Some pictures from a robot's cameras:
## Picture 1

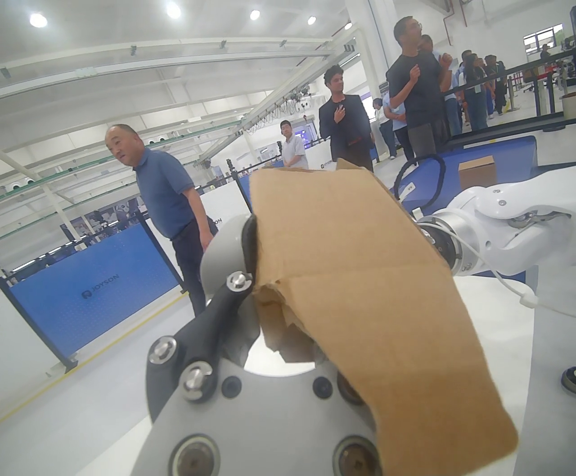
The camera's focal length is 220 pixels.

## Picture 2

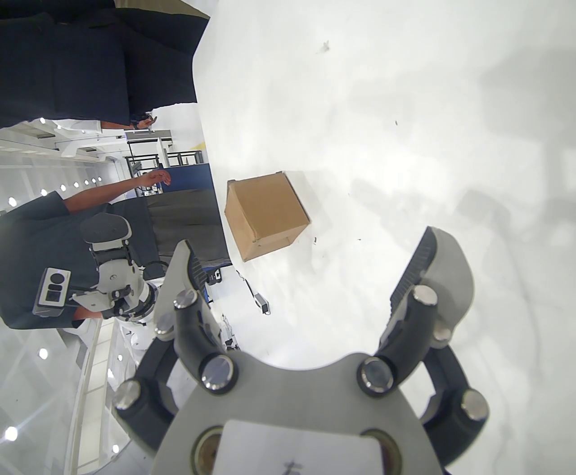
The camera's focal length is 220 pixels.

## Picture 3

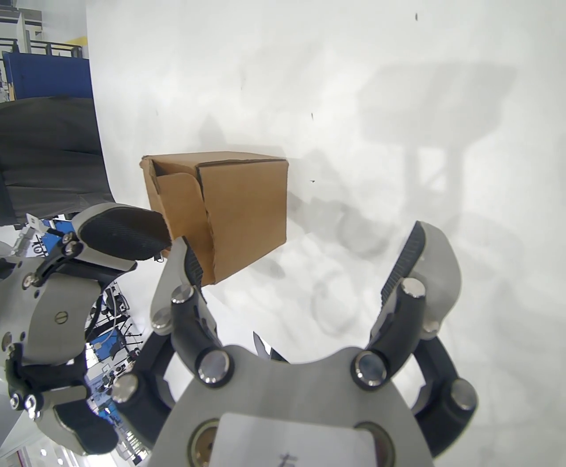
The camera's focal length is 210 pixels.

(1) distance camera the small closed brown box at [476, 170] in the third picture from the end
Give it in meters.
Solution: 0.54 meters
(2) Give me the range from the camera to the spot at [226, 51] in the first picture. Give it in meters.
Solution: 4.15 meters
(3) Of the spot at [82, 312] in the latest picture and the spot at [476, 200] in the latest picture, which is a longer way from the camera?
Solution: The spot at [82, 312] in the latest picture
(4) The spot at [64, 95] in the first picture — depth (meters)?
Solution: 3.15 meters
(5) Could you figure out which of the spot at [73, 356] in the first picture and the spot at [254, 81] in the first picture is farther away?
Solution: The spot at [254, 81] in the first picture
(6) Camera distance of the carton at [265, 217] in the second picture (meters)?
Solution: 0.26 meters
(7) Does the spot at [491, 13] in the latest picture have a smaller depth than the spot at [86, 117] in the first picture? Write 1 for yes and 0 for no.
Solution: 1
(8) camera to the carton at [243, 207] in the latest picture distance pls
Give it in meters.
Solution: 0.14 meters
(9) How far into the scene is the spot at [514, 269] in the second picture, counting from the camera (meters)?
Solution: 0.12 meters
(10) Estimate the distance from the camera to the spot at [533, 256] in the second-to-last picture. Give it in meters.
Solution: 0.12 meters
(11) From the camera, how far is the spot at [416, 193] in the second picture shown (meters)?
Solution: 0.16 meters
